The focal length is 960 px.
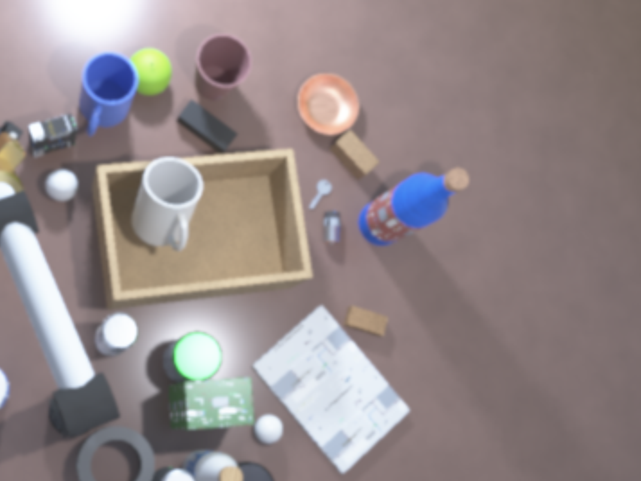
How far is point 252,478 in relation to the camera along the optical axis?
1452mm

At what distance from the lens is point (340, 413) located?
1.536 m

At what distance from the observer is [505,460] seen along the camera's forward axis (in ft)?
5.304

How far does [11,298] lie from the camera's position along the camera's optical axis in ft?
4.688

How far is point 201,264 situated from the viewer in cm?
152.5

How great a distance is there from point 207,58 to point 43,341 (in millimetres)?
640

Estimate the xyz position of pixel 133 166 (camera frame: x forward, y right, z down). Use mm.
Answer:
(1402, -276, -111)

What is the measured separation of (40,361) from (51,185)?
270 mm

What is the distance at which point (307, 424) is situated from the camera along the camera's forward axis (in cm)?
151.7

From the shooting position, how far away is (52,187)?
1.438 m

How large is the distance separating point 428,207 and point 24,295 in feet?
1.975

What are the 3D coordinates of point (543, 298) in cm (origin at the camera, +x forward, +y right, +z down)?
(169.2, 37.5, 10.0)

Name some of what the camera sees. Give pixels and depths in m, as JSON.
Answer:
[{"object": "can", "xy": [193, 358], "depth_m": 1.385}, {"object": "mug", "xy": [110, 87], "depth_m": 1.534}]

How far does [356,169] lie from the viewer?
1.608 meters
